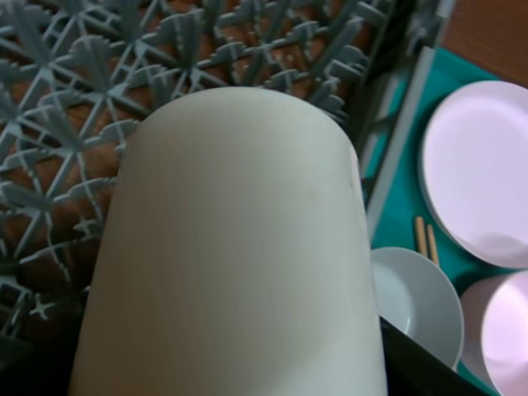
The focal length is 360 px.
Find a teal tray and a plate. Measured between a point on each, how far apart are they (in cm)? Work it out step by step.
Teal tray: at (453, 72), depth ≈ 36.8 cm
Plate: at (499, 149), depth ≈ 36.7 cm
Gap in the image plane ≈ 9.3 cm
Depth gap = 36.8 - 36.7 = 0.1 cm
Total distance = √(gap in the image plane² + depth gap²) = √(9.3² + 0.1²) = 9.3 cm
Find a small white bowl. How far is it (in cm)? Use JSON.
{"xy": [417, 296], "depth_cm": 31.4}
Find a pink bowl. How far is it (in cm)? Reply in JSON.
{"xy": [519, 304], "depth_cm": 32.6}
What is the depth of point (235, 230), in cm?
6.8
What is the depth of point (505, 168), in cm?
36.6
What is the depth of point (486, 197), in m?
0.36
